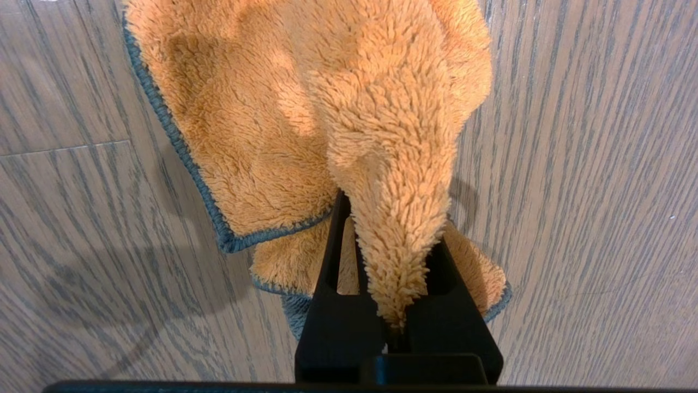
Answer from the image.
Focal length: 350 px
range to the cloth at (283,137)	117 mm
the spot at pixel (119,31) distance to camera	112 mm
the spot at pixel (242,326) z distance from camera	180 mm
front-most of the spot at pixel (110,134), the spot at pixel (566,159)	The spot at pixel (110,134)
camera range to the spot at pixel (539,191)	175 mm
camera range to the spot at pixel (271,327)	183 mm
